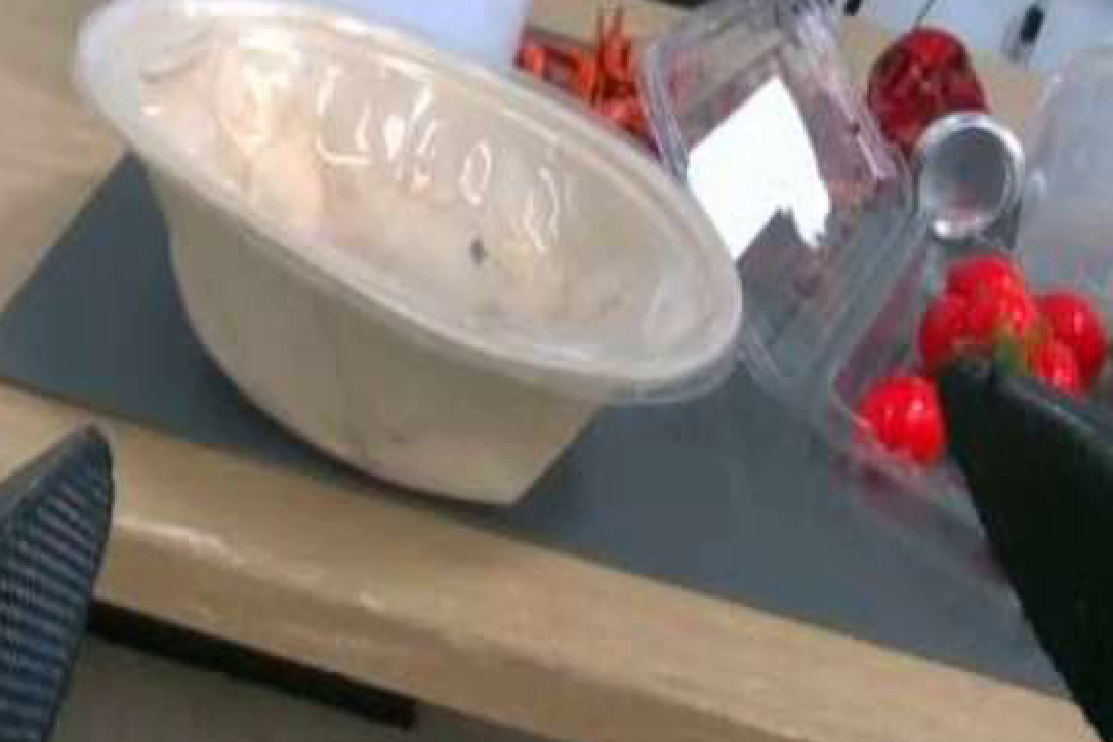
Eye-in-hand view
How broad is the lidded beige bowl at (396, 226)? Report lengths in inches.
Around 6.5in, I'd say.
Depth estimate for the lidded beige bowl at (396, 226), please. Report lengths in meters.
That's 0.332m.
